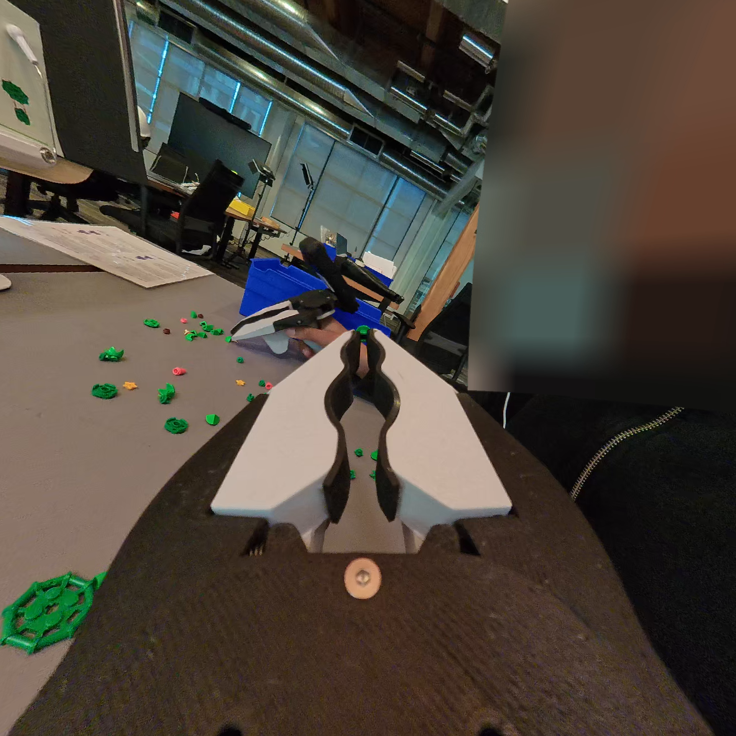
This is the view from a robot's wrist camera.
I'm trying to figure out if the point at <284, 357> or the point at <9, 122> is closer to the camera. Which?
The point at <9, 122>.
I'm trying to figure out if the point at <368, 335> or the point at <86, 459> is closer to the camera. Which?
The point at <368, 335>.
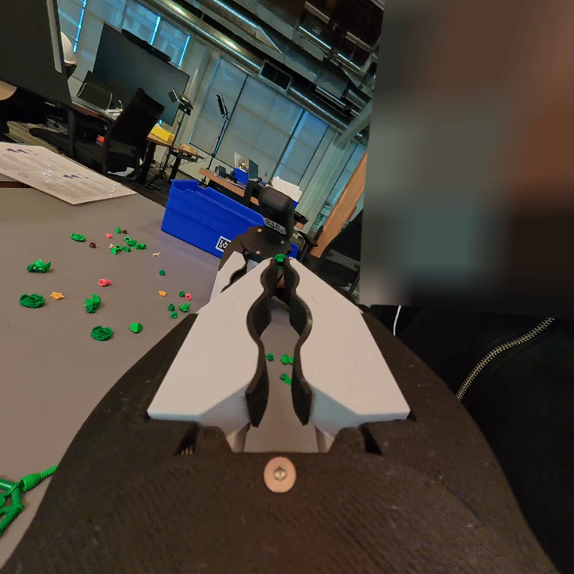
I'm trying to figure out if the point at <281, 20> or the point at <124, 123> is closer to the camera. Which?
The point at <124, 123>.
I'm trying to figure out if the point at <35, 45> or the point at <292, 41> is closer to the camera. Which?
The point at <35, 45>.
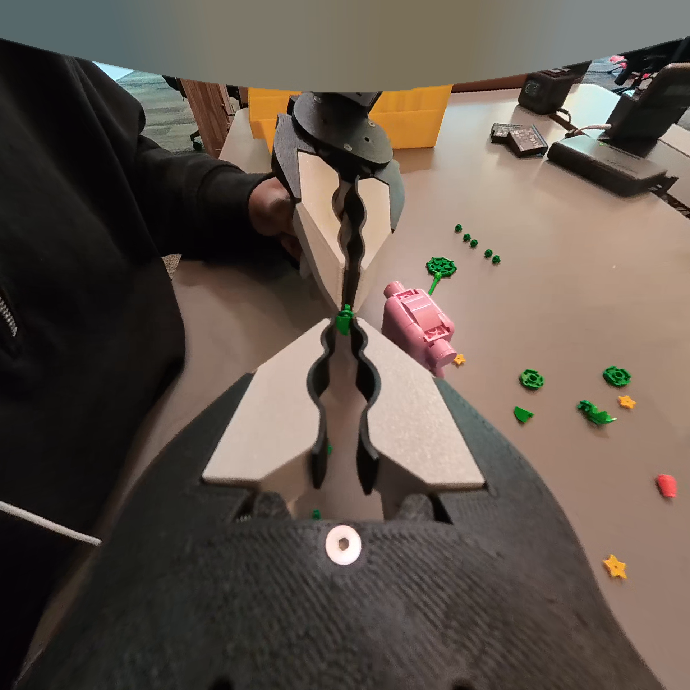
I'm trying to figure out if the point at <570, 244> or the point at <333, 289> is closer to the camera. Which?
The point at <333, 289>.
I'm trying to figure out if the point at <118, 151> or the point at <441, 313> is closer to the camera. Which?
The point at <441, 313>.
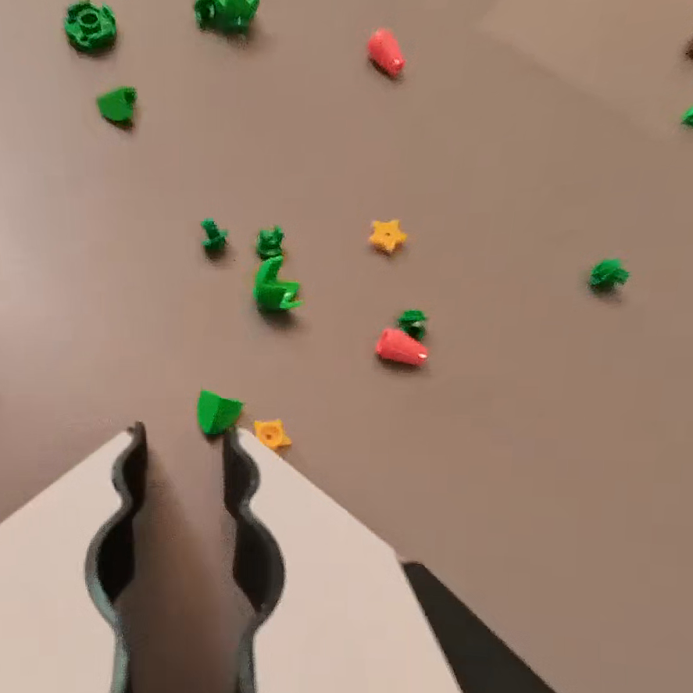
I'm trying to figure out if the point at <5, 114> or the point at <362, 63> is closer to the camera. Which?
The point at <5, 114>.
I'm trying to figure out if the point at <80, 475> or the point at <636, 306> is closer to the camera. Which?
The point at <80, 475>.
